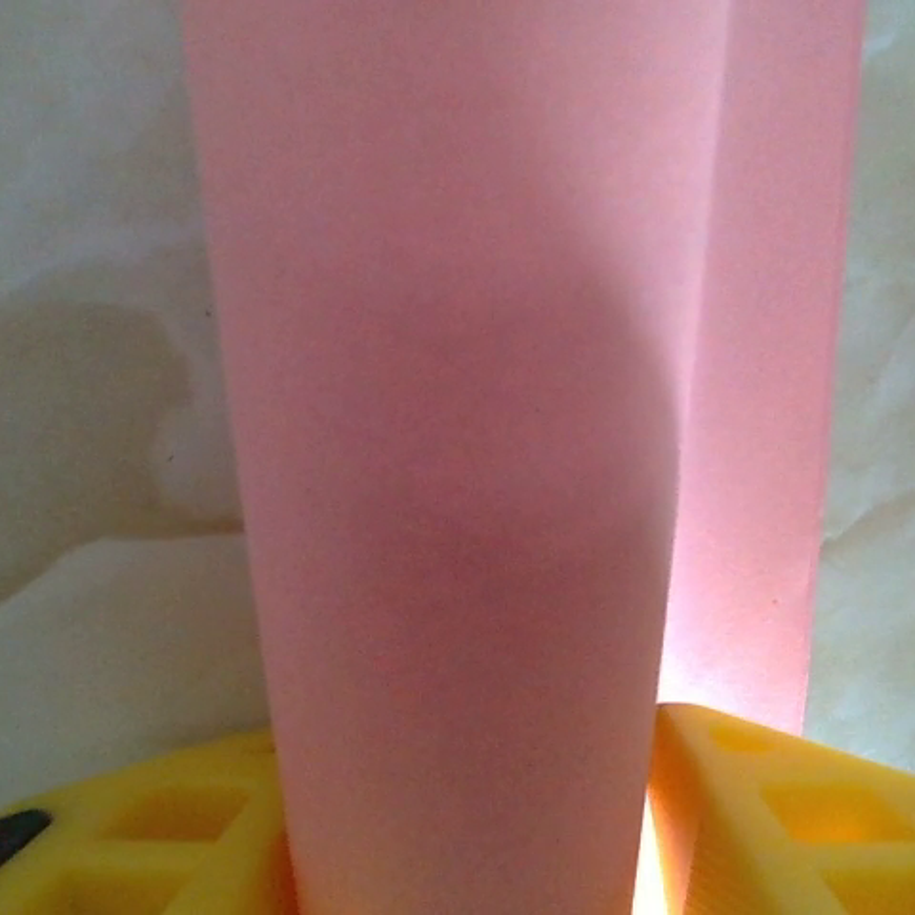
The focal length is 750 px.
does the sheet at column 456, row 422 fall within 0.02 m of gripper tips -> no
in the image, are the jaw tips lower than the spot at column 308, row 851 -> no
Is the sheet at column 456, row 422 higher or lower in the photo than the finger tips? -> higher
